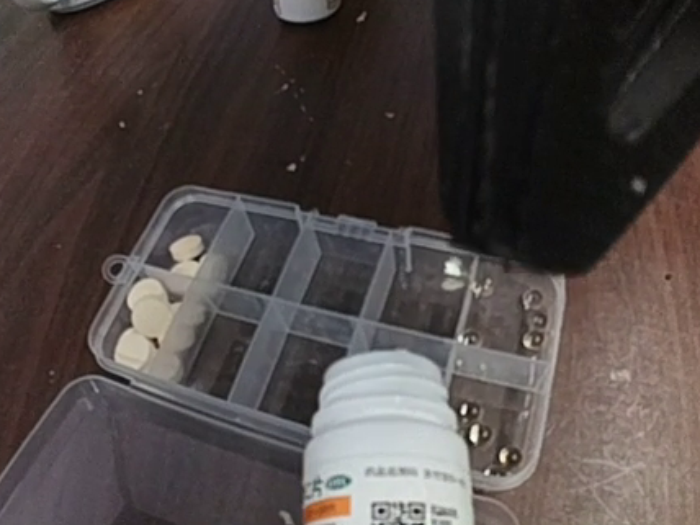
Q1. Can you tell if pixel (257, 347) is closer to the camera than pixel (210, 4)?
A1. Yes.

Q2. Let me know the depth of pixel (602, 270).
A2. 16.1 centimetres.

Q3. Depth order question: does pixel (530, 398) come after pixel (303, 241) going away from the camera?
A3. No.

